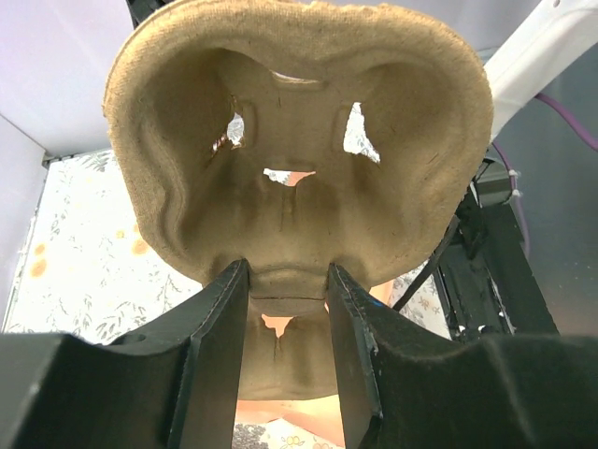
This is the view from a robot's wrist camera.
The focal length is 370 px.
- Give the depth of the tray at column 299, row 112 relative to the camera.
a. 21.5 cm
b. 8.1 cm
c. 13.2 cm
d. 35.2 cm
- c. 13.2 cm
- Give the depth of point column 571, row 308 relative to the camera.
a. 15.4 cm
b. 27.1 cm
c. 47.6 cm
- c. 47.6 cm
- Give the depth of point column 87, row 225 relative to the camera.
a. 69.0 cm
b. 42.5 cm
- a. 69.0 cm
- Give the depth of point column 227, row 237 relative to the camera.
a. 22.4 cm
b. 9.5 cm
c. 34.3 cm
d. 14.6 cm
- d. 14.6 cm
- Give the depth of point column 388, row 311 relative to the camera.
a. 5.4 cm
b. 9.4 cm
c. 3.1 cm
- b. 9.4 cm
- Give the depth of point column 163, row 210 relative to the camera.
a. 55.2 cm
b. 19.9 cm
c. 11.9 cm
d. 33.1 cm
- c. 11.9 cm
